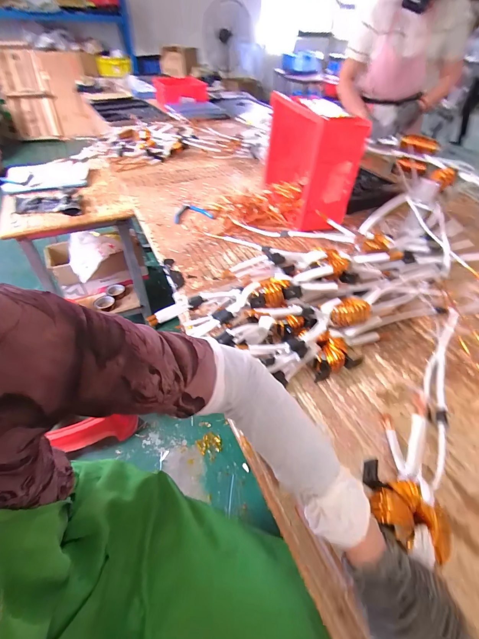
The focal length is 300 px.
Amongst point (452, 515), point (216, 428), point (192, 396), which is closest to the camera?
point (192, 396)

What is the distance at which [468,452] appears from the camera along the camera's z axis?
0.46 metres

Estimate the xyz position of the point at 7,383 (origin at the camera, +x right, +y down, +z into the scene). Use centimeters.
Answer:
(-13.4, 3.7, 17.4)

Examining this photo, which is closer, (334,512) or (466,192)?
(334,512)

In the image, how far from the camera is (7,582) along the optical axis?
0.22 meters

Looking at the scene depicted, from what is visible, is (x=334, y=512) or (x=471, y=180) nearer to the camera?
(x=334, y=512)

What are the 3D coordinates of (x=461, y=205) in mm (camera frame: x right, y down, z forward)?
(712, -365, 965)

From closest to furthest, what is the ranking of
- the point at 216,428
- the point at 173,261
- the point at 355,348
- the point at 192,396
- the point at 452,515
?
the point at 192,396
the point at 452,515
the point at 355,348
the point at 173,261
the point at 216,428

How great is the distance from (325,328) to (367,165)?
3.606ft

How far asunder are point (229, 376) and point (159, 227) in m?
0.73

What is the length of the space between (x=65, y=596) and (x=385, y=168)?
1.58 meters

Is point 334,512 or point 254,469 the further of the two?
point 254,469

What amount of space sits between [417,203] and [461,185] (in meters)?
0.22

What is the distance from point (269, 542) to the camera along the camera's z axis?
0.45 meters

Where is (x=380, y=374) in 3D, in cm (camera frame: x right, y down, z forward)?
(26.4, 10.3, 56.2)

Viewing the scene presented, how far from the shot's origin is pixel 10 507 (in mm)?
229

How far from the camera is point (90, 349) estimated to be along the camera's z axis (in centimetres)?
21.0

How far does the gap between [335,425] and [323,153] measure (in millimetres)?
810

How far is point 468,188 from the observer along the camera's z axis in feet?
3.14

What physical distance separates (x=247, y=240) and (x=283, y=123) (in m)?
0.49

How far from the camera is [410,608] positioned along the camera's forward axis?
25.8 centimetres

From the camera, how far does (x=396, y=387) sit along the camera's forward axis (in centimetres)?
53.4

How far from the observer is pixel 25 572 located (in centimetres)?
24.6
